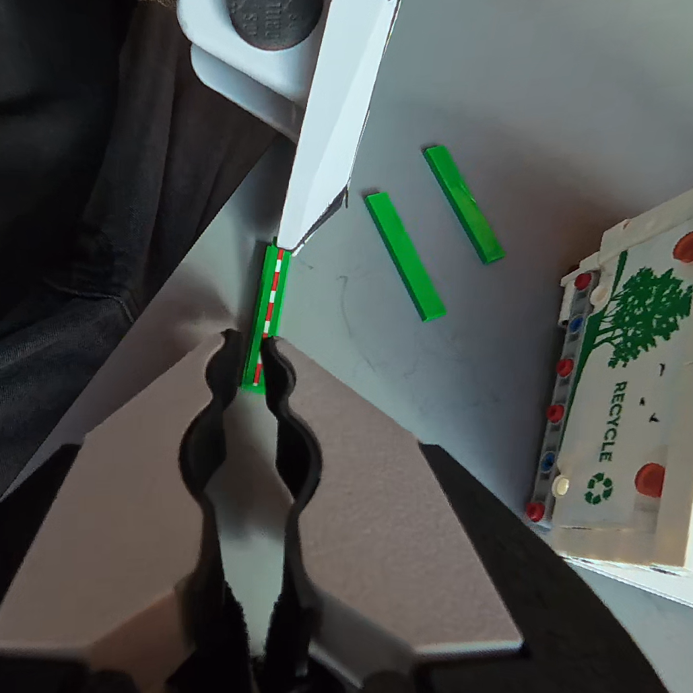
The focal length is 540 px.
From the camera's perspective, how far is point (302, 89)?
0.518ft

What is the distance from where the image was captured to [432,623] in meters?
0.07

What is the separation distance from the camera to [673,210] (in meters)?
0.18

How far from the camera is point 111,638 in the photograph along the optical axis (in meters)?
0.06

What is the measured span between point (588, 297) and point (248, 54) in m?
0.13

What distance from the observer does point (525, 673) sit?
0.204 feet

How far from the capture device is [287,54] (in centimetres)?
15.8

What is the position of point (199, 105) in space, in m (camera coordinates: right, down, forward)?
(-0.098, -0.152, 0.351)

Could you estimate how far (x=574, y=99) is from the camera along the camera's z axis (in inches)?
10.27

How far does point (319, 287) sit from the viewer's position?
0.18 metres

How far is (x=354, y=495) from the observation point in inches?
3.32

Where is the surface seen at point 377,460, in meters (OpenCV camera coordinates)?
(0.004, 0.020, 0.093)

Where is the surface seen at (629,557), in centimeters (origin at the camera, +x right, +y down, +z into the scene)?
(6.5, 5.1, 13.8)
